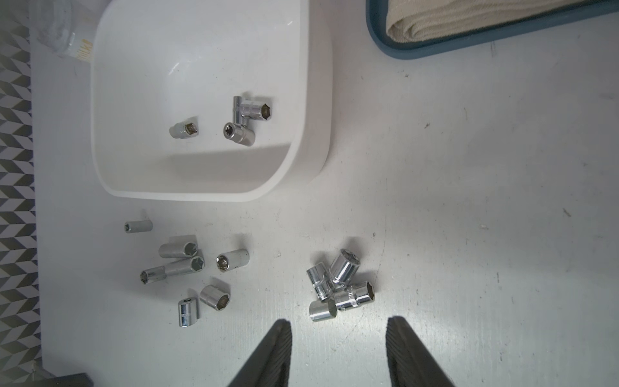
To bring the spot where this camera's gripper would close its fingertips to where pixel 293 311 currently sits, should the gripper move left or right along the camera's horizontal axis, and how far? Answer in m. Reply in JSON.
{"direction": "left", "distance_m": 0.028}

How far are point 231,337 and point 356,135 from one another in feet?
0.74

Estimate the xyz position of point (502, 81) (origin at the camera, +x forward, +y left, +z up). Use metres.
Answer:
(0.137, -0.116, 0.070)

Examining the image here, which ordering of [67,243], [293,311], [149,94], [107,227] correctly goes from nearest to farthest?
[293,311] < [149,94] < [107,227] < [67,243]

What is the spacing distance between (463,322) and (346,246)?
90mm

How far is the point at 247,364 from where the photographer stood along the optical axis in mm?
65

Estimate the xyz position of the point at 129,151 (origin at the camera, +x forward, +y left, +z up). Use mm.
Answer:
(232, 204, 49)

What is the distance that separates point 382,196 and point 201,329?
24.1 centimetres

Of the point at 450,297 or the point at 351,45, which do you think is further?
the point at 351,45

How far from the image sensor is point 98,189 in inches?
12.82

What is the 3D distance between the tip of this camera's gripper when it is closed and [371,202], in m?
0.10

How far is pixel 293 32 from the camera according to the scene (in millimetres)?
192

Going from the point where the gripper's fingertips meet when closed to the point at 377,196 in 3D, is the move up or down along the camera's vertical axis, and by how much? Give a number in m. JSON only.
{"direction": "up", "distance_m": 0.053}

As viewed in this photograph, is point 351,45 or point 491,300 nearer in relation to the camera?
point 491,300

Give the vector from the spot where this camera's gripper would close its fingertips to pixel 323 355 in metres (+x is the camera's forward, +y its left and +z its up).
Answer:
(0.091, 0.002, -0.074)

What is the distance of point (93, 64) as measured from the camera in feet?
0.70

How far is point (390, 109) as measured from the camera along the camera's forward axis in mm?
163

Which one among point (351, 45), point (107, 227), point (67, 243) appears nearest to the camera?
point (351, 45)

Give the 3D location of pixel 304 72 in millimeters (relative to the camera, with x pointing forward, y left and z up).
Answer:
(117, 8, 64)

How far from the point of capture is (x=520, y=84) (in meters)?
0.13

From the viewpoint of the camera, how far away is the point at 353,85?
0.17 metres

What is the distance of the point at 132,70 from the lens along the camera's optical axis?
236mm

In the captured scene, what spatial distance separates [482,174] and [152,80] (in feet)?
1.11

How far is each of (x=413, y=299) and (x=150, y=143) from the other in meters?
0.31

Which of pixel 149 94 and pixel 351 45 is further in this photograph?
pixel 149 94

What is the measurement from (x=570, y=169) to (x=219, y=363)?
0.33m

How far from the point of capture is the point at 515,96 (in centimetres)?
13.4
